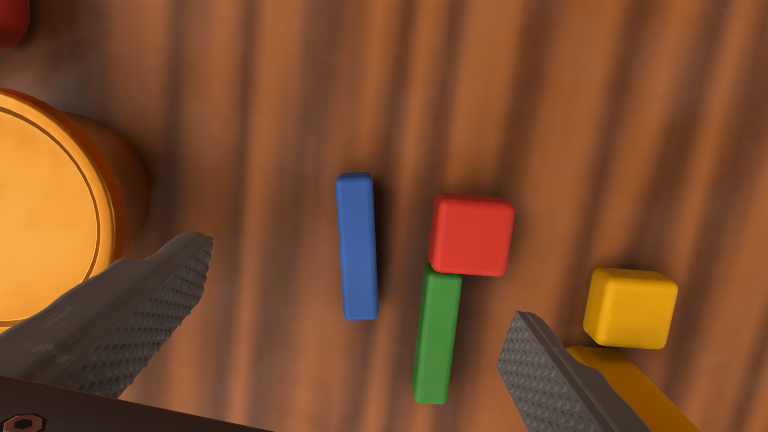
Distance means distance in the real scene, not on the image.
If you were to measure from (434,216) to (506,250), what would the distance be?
1.37 inches

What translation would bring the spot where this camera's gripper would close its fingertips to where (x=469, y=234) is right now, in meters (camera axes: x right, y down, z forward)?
(0.045, -0.024, 0.034)

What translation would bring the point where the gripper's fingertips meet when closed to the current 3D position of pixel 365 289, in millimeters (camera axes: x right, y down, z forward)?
(0, 1, 40)

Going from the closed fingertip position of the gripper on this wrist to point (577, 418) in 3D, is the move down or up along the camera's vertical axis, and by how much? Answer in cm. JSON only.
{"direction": "down", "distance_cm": 1.9}

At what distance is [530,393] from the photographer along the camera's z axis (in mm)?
156

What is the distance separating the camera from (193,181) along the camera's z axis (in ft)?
0.747

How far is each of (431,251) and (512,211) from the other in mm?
39

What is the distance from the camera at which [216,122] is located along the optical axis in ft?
0.729

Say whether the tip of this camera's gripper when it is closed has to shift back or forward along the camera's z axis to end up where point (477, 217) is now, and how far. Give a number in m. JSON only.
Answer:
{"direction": "forward", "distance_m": 0.033}

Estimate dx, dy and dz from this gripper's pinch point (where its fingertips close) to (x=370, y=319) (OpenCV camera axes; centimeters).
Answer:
(0.2, 1.5, 4.5)

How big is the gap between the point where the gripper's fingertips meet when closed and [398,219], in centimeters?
6.2

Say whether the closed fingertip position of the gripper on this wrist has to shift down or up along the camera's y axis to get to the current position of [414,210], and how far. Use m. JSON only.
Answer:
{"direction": "up", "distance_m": 0.035}

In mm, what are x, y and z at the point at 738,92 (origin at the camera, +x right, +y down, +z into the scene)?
(160, -56, 228)

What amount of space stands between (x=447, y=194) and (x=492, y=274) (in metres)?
0.041

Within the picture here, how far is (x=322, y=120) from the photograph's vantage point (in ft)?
0.734

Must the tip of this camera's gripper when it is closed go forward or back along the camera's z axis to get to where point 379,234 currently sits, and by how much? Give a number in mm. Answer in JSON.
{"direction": "forward", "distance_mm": 54}

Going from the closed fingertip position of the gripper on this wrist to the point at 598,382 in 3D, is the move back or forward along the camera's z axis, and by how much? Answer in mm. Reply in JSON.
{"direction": "back", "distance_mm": 42}

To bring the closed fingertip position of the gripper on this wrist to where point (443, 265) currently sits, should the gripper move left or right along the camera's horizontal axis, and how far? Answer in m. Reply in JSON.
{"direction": "right", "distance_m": 0.035}

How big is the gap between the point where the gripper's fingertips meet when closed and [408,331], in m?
0.073

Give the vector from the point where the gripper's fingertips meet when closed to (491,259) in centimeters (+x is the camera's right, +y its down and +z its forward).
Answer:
(5.6, -1.3, 3.7)
